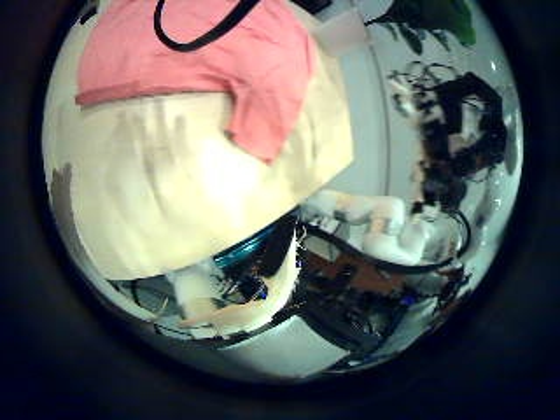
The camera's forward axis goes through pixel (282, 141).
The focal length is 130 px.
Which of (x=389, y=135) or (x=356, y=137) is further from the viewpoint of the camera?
(x=356, y=137)

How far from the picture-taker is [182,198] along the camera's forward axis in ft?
0.598

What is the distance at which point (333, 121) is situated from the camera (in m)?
0.523

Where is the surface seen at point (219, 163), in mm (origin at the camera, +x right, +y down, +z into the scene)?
(-117, 41, 232)

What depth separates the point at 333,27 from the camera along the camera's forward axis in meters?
0.415

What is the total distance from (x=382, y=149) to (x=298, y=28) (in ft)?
3.412

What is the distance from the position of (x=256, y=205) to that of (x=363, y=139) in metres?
1.064

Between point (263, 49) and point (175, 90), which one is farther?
point (263, 49)

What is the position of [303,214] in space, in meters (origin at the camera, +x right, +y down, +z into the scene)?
(0.079, 0.267, 0.445)

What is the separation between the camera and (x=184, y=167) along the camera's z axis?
190 mm

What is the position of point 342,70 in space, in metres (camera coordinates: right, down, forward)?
(0.521, -0.616, 1.003)

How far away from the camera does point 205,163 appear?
215 millimetres

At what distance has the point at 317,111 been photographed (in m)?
0.448

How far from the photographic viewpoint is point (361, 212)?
31.0cm

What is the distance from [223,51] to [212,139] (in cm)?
18.3

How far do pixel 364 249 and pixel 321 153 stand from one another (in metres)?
0.324

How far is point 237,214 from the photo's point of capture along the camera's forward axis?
24.8 cm

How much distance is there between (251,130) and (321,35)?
0.536 m

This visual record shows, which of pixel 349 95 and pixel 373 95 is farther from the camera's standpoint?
pixel 349 95

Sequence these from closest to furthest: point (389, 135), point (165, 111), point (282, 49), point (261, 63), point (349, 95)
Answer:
point (165, 111) < point (261, 63) < point (282, 49) < point (389, 135) < point (349, 95)

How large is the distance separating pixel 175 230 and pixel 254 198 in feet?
0.575

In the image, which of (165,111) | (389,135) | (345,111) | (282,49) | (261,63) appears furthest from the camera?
(389,135)

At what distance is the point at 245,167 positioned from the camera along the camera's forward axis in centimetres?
26.8
